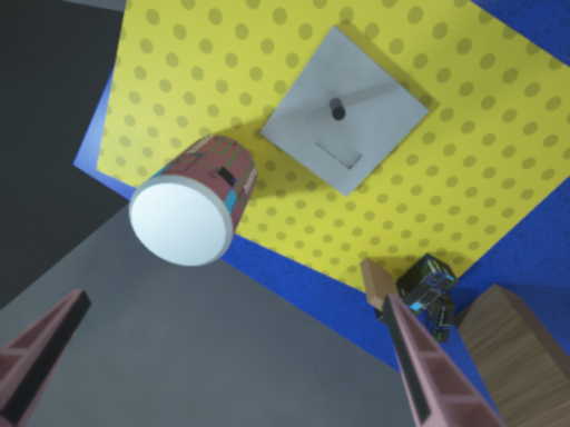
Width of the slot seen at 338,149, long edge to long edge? 0.7 inches
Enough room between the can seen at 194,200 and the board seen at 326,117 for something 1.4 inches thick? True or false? False
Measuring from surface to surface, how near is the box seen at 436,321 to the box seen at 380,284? 2.0 inches
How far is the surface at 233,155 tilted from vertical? 0 deg
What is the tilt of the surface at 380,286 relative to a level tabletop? 90 deg
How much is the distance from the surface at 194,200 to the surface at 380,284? 8.3 inches
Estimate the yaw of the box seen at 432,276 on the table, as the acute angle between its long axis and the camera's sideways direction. 60 deg
